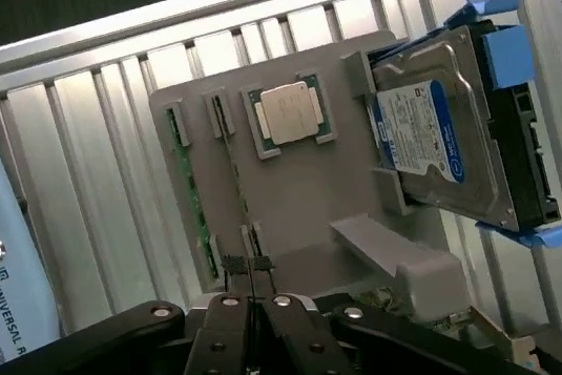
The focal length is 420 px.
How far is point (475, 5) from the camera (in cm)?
18.6
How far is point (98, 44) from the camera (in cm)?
34.4
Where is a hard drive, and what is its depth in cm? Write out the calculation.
Pixel: (454, 129)
Edge pixels: (441, 32), (472, 217)
Size in the image = √((472 - 441)² + (217 - 32)²) = 188 px
True size ≈ 10.2 cm
Depth = focal length × true size / size in the image = 420 × 10.2 / 188 = 22.8 cm
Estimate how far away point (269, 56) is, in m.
0.343
